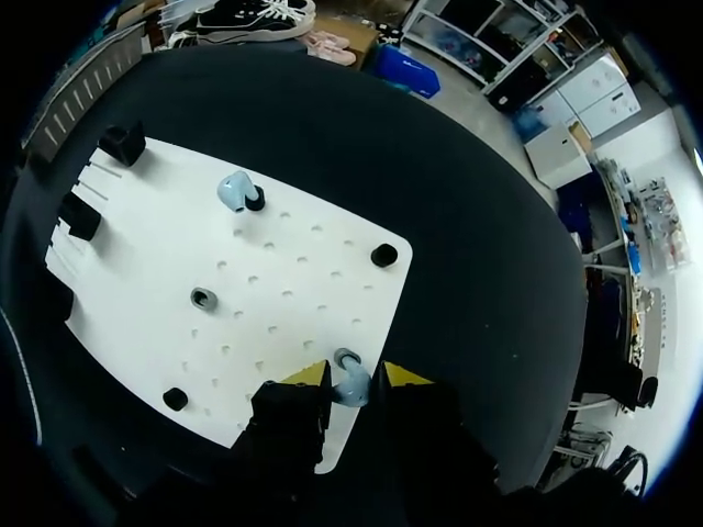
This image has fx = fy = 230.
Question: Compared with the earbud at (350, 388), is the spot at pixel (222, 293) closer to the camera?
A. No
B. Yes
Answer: A

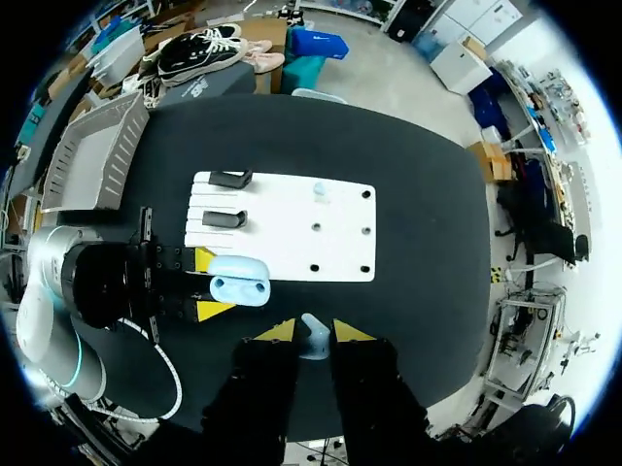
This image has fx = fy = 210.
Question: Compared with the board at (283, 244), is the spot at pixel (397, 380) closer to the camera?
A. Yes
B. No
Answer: A

